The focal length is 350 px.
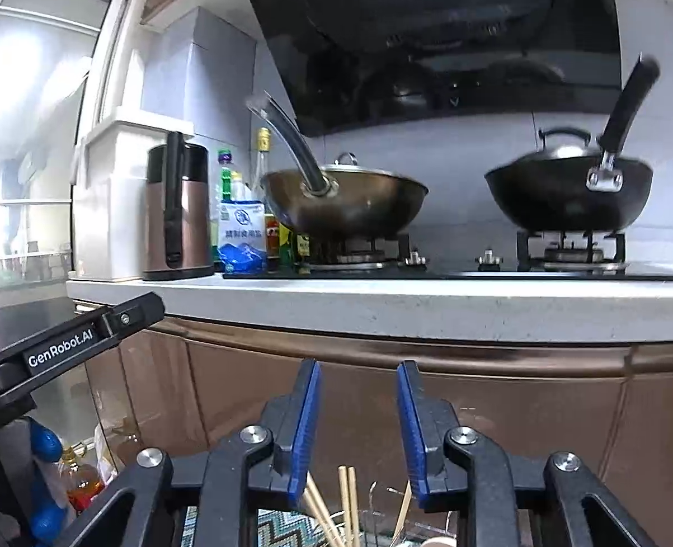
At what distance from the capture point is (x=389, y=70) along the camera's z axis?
75.0 cm

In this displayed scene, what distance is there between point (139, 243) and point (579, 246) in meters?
0.877

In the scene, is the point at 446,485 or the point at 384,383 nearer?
the point at 446,485

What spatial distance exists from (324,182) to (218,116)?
26.39 inches

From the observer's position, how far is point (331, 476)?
1.297 ft

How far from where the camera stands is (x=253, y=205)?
2.490 ft

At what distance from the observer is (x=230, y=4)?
82.2cm

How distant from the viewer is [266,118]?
1.143 ft

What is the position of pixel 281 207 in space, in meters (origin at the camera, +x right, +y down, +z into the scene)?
(-0.102, -0.122, 0.627)

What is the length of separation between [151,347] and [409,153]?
30.40 inches

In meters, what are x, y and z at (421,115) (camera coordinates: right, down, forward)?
(0.216, -0.414, 0.815)

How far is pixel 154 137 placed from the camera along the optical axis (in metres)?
0.668

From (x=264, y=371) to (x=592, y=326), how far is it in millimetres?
372

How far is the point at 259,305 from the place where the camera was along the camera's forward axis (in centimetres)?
40.2

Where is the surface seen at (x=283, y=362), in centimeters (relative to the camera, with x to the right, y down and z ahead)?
(-6.4, 10.7, 40.2)

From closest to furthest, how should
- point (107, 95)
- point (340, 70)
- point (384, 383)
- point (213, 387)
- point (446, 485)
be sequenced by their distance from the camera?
point (446, 485)
point (384, 383)
point (213, 387)
point (340, 70)
point (107, 95)

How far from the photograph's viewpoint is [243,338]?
0.428 meters

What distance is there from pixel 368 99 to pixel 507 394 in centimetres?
80.0

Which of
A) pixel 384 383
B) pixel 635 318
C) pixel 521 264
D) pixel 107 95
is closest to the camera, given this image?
pixel 635 318

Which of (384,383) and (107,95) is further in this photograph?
(107,95)

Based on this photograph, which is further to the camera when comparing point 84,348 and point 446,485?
point 84,348

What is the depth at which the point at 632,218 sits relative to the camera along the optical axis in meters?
0.398

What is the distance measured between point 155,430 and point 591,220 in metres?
0.883
